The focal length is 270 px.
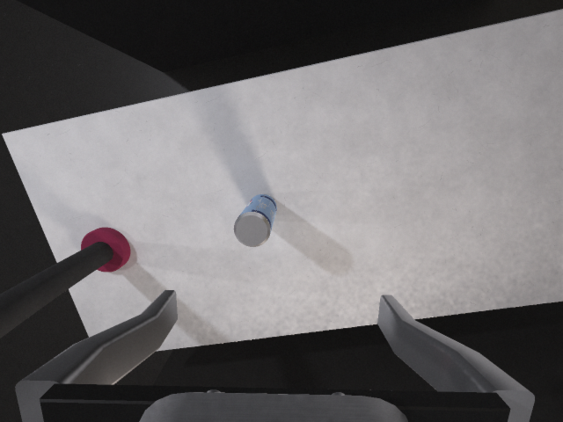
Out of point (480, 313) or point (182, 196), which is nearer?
point (182, 196)

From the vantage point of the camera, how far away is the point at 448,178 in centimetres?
48.1

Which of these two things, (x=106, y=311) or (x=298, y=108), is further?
(x=106, y=311)

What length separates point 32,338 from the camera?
5.498 ft

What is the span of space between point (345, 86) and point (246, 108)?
169mm

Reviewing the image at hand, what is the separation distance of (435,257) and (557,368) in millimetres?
457

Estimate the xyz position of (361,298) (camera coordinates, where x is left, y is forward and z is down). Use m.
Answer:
(-0.161, 0.552, 0.177)

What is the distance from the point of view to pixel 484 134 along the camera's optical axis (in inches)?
18.09

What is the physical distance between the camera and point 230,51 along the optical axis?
44.95 inches

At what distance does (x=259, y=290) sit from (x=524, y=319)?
0.797 m

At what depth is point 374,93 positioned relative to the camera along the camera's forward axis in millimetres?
453

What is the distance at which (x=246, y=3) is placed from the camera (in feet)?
2.580

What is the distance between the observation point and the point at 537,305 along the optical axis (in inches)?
32.71

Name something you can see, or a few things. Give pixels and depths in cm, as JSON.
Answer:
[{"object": "can", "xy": [256, 221], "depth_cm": 38.0}]

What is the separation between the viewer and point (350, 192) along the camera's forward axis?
0.498 metres

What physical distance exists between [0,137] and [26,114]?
0.198m

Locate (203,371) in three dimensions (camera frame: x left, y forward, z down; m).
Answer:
(0.237, 0.829, 0.488)

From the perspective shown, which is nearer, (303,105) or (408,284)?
(303,105)
